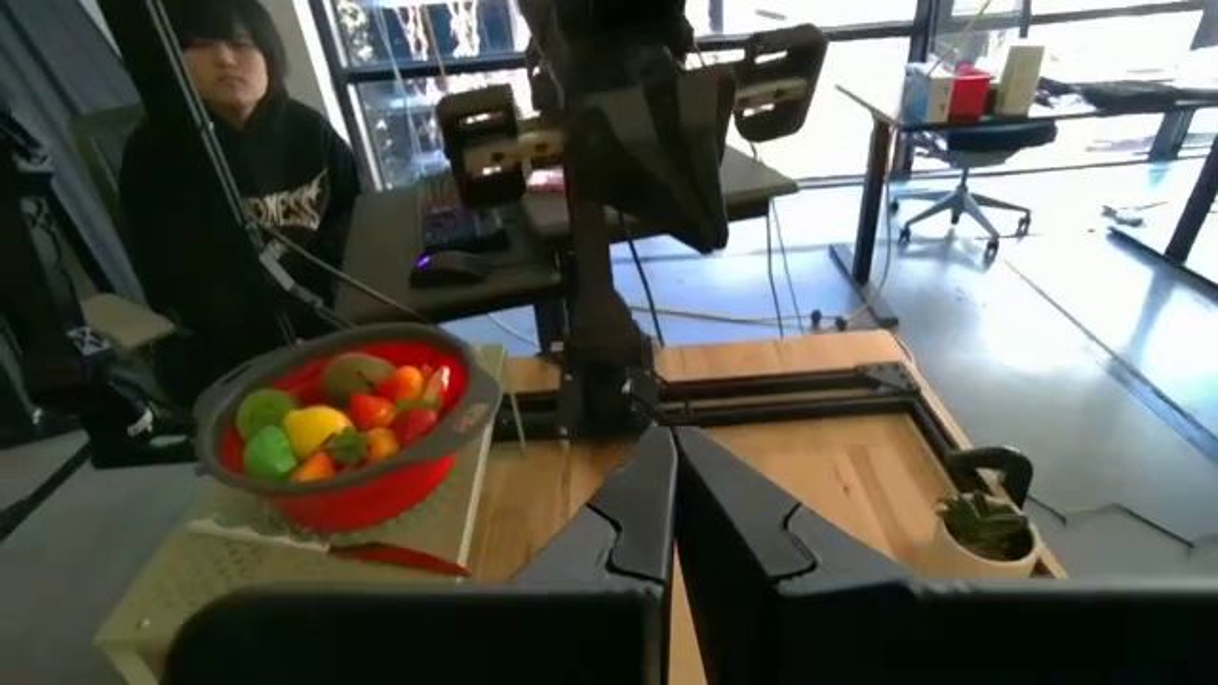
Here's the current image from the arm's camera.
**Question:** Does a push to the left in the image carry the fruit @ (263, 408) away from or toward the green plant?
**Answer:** Away from.

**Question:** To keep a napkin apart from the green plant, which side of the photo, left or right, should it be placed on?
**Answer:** Left.

